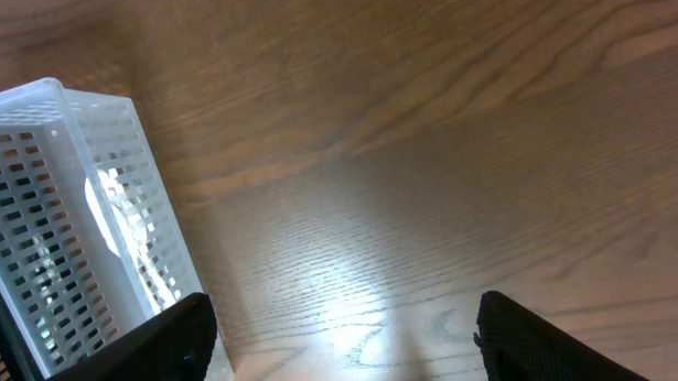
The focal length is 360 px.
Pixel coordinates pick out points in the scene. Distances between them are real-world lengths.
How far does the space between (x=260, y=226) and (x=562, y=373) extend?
0.32 m

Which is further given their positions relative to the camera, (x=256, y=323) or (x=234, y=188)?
(x=256, y=323)

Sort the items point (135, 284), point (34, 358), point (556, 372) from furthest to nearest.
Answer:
point (34, 358)
point (135, 284)
point (556, 372)

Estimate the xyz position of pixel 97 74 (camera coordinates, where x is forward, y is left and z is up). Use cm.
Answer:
(33.2, 22.6, 10.9)

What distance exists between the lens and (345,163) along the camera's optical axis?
33.3 centimetres

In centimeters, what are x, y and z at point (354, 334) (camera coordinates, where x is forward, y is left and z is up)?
(37.6, -1.6, -15.1)

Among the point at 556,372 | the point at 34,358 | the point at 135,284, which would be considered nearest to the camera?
the point at 556,372

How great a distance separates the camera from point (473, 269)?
347 millimetres

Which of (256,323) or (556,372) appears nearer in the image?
(556,372)

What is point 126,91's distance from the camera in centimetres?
33.4

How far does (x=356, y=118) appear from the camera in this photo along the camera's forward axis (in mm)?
322

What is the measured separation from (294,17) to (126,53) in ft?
0.53

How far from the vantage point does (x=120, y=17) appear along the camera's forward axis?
0.32m

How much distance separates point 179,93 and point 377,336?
0.31 m

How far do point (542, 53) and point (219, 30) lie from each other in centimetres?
27.8

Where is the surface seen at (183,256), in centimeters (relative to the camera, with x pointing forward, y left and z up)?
(35.9, 15.6, -6.6)

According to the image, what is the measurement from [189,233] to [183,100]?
5.21 inches

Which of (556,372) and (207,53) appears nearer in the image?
(556,372)

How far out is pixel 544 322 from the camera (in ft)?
0.24

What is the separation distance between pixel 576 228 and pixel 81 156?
420 millimetres

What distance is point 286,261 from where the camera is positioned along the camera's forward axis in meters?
0.36

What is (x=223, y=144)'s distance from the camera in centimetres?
33.9

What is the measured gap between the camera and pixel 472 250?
0.34m
